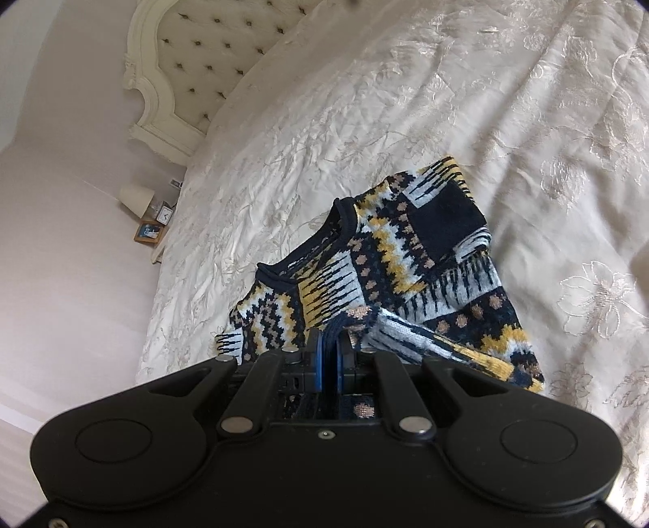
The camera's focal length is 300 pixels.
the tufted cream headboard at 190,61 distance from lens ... 1.22 metres
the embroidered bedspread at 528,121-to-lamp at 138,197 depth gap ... 1.38 metres
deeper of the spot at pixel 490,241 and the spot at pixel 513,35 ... the spot at pixel 513,35
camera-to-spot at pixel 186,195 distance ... 1.27 metres
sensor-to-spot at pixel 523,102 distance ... 0.25 metres
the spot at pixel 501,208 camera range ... 0.25 metres
